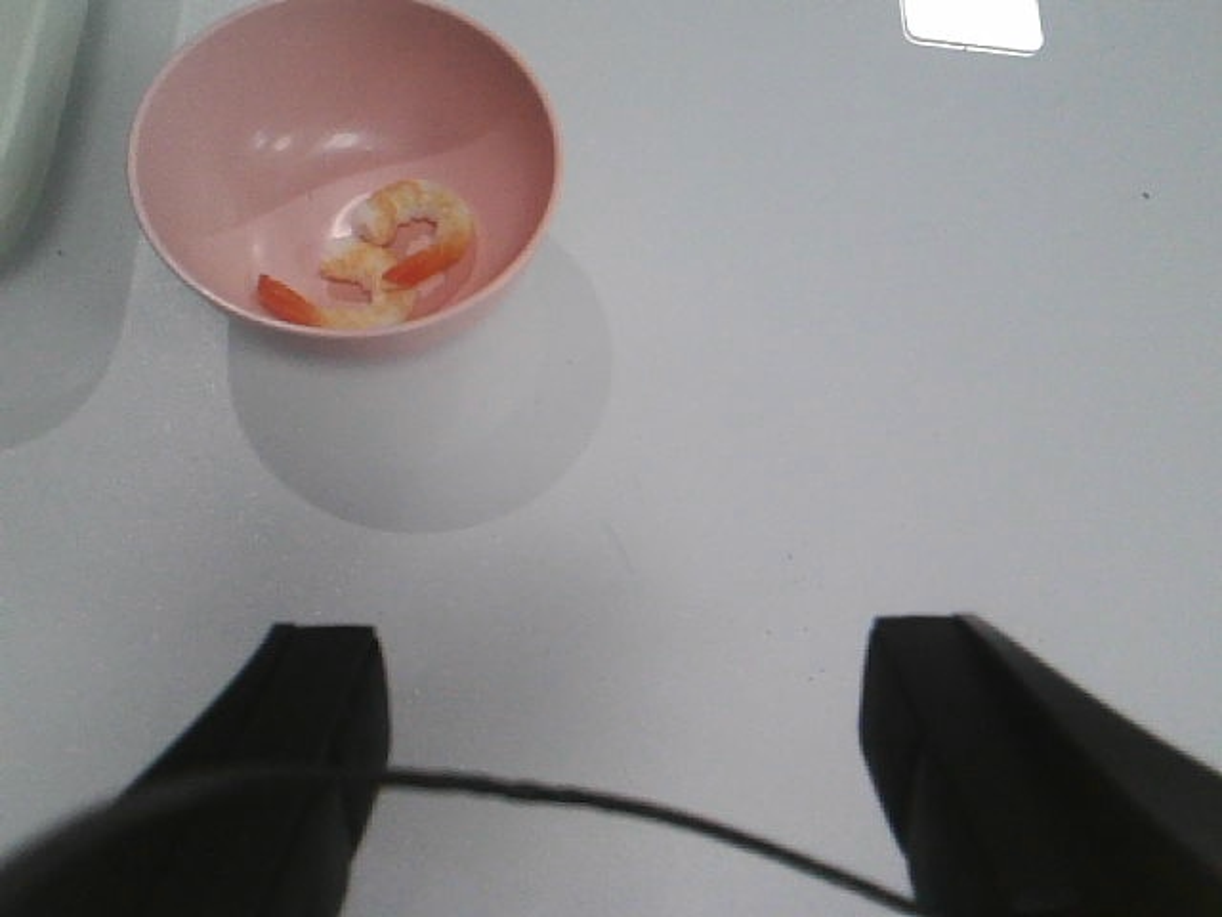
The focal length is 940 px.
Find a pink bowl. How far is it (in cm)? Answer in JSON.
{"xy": [308, 104], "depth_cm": 34.2}
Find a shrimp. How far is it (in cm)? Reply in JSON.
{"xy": [413, 199], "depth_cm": 35.1}
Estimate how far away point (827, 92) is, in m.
0.413
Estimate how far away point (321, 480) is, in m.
0.322
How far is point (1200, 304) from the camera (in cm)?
39.1
